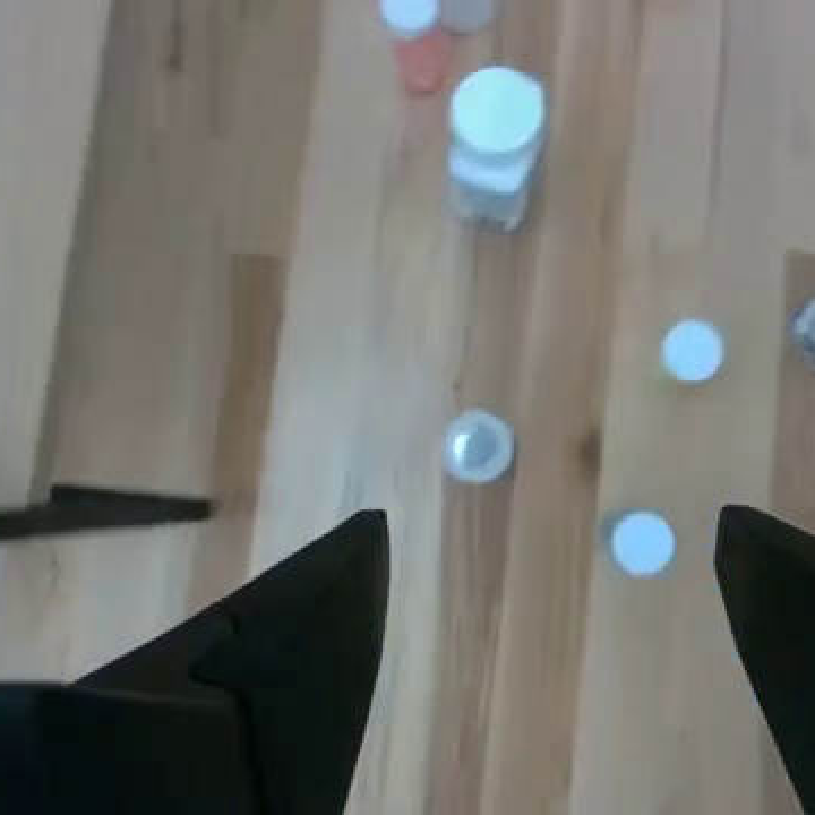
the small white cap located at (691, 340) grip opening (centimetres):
2.6
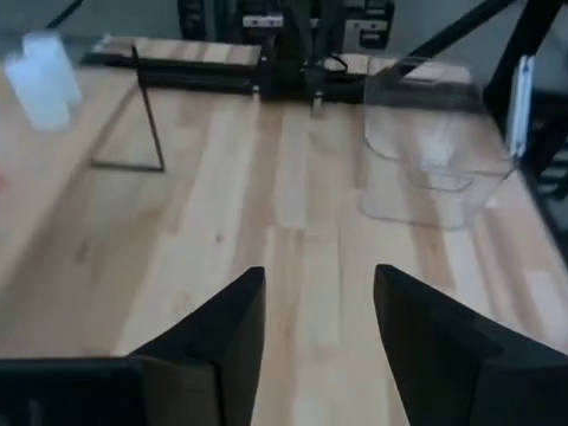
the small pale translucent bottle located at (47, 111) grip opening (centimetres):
3.2
